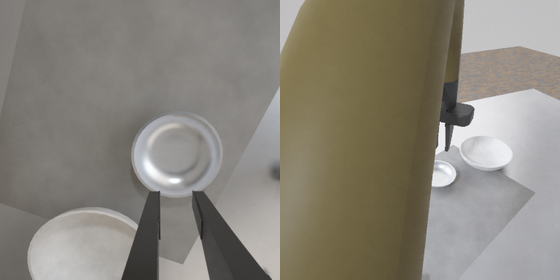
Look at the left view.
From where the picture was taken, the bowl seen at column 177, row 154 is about 24.1 centimetres away.
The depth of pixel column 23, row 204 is 27.8 centimetres.
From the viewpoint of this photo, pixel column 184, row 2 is 20.4 centimetres away.
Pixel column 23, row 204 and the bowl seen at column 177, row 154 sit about 20.2 centimetres from each other.
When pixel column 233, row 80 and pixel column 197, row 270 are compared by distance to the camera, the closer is pixel column 233, row 80.
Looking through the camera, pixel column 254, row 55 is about 21.0 centimetres away.
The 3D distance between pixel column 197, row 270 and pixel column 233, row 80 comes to 25.4 centimetres.
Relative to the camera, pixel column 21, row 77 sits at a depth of 23.6 centimetres.
